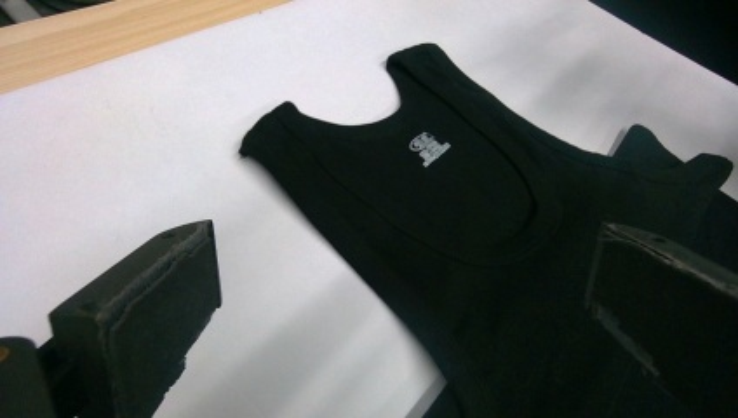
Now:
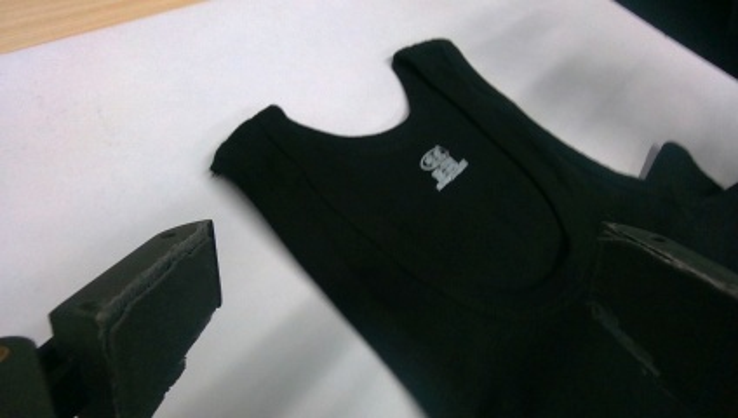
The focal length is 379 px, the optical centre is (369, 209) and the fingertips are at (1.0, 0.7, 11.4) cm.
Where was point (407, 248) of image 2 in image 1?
[398, 211]
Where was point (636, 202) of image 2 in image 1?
[599, 175]
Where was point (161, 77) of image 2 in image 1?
[197, 82]
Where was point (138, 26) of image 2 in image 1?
[178, 43]
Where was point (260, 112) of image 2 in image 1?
[277, 107]
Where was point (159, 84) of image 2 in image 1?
[196, 87]
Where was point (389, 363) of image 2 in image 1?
[389, 304]
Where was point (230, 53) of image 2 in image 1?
[252, 60]
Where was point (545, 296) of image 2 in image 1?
[513, 249]
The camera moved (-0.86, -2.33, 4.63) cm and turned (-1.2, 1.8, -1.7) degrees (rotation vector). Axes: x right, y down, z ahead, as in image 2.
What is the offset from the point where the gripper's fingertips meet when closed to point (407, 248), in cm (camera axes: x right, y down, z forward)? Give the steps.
In image 1: (398, 211)
Lens distortion: small
With the camera's turn undone = (398, 211) rotated by (1.2, -1.8, 1.7) degrees = (386, 204)
Disparity in y = 204 - 248 = -44 px
Pixels from centre = 204 - 209 = -5 px
Depth = (focal length * move down - pixels from centre * move ahead) / disparity = (379 * (-2.33) - (-5) * 4.63) / (-44) = (-883.07 - (-23.15)) / (-44) = -859.92 / (-44) = 19.5 cm
Right of the camera = (x - centre x) * depth / focal length = (407 - 369) * 19.5 / 379 = 2.0 cm
Down from the camera = (y - centre y) * depth / focal length = (248 - 209) * 19.5 / 379 = 2.0 cm
Offset = (right, down, depth) - fingertips = (2.0, 2.0, 19.5) - (1.0, 0.7, 11.4) = (1.0, 1.3, 8.1) cm
Between the fingers? no
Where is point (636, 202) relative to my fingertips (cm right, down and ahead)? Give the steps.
In image 1: (599, 175)
Lens distortion: small
With the camera's turn undone = (599, 175) rotated by (1.2, -1.8, 1.7) degrees = (584, 174)
Disparity in x = 584 - 636 = -52 px
Pixels from centre = 584 - 369 = 215 px
Depth = (focal length * move right - pixels from centre * move ahead) / disparity = (379 * (-0.86) - 215 * 4.63) / (-52) = (-325.94 - 995.45) / (-52) = -1321.39 / (-52) = 25.4 cm
Right of the camera: about 18.1 cm
Down from the camera: about -0.4 cm
Offset = (right, down, depth) - fingertips = (18.1, -0.4, 25.4) - (1.0, 0.7, 11.4) = (17.1, -1.1, 14.0) cm
Between the fingers? no
